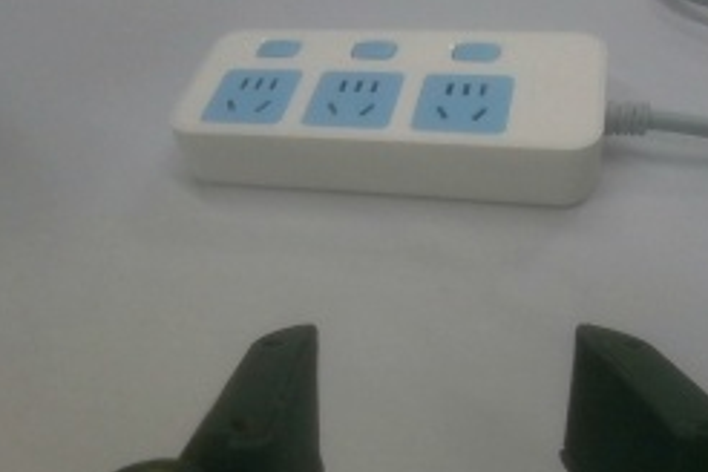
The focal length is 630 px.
longest dimension the white power strip located at (438, 113) 6.4 inches
